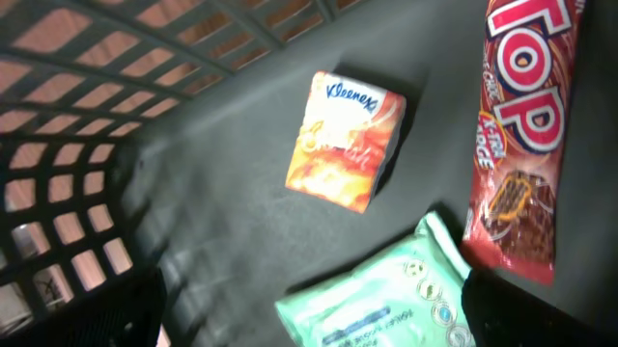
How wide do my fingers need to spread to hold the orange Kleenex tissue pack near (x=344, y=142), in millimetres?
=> Probably around 54 mm.
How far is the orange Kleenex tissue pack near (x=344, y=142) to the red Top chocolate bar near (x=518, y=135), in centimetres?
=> Roughly 9.4 cm.
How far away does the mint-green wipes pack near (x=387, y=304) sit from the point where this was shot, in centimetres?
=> Close to 18.7 cm.
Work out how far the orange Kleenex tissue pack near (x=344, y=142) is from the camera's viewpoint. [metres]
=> Approximately 0.174 m.
